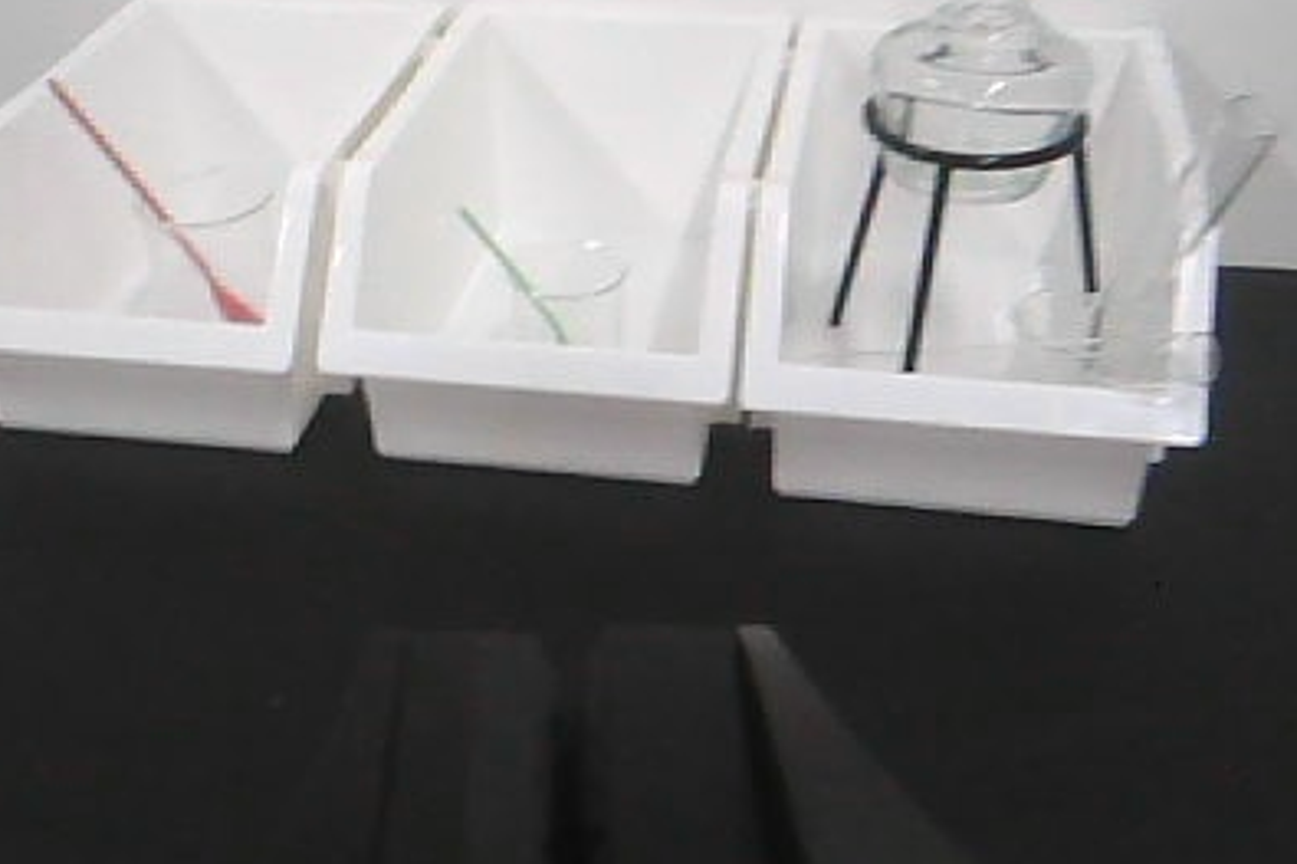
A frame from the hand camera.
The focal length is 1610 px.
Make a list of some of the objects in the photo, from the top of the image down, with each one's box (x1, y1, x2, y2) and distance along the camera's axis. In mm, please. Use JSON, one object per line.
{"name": "white plastic bin", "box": [322, 7, 788, 483], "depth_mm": 754}
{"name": "white plastic bin", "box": [742, 23, 1215, 526], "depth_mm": 546}
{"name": "black metal tripod stand", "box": [831, 99, 1100, 371], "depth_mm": 569}
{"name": "clear glass beaker", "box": [135, 158, 282, 322], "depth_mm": 665}

